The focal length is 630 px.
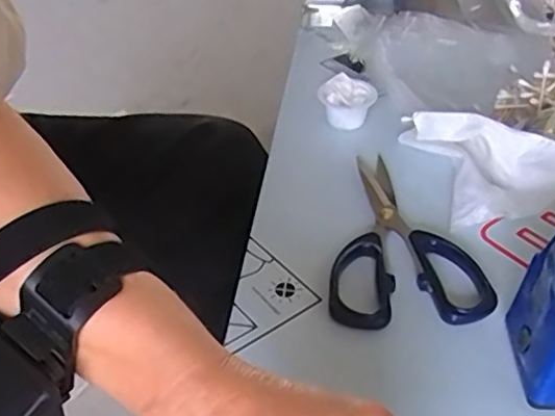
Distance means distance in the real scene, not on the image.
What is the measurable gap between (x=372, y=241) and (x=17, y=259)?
0.251 meters

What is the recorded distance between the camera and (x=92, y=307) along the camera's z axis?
11.10 inches

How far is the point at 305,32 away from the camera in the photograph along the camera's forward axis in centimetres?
75.2

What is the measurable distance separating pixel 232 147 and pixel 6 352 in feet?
0.940

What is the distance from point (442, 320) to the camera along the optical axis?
1.375 ft

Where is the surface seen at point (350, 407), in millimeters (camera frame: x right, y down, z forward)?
(32, 87, 270)

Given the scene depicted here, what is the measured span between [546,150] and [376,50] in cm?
25.0

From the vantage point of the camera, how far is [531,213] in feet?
1.616

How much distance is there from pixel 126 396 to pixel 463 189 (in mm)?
317

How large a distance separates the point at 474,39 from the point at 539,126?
0.699ft

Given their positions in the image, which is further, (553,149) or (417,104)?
(417,104)

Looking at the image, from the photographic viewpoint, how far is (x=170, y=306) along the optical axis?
0.945ft

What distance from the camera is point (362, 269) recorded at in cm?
45.7

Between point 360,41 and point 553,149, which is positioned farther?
point 360,41

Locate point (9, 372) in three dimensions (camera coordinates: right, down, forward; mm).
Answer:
(-118, 73, 279)

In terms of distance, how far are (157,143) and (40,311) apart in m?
0.249

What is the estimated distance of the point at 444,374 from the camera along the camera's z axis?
395 mm

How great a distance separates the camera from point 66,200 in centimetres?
31.1

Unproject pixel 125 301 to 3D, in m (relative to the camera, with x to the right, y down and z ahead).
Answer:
(-0.068, 0.042, 0.283)

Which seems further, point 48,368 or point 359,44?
point 359,44

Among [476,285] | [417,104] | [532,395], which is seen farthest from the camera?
[417,104]

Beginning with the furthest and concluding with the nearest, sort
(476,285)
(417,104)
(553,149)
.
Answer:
(417,104), (553,149), (476,285)

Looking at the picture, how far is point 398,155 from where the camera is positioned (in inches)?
22.60
